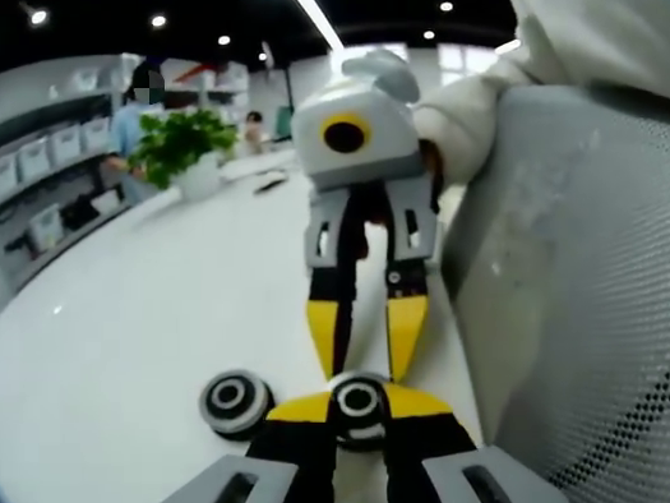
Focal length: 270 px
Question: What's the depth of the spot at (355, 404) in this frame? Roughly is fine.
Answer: 12 centimetres

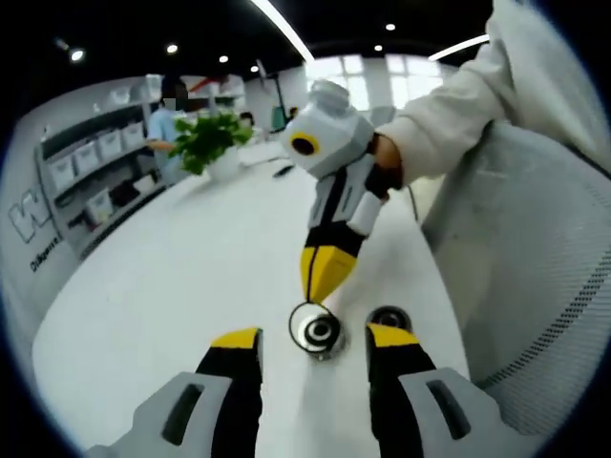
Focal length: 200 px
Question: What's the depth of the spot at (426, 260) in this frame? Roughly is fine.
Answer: 23 centimetres

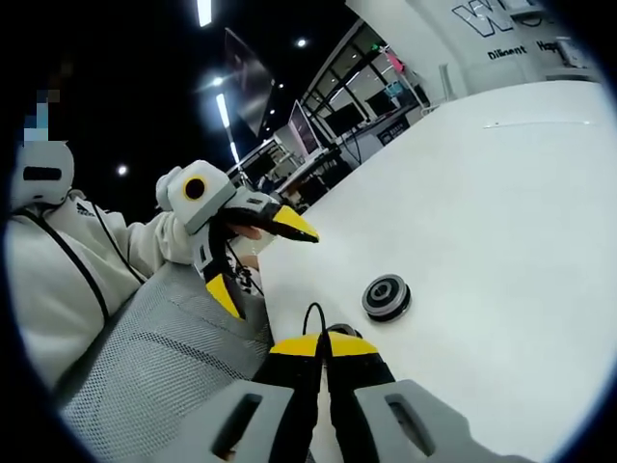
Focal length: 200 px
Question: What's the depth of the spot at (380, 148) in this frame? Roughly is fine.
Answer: 201 centimetres

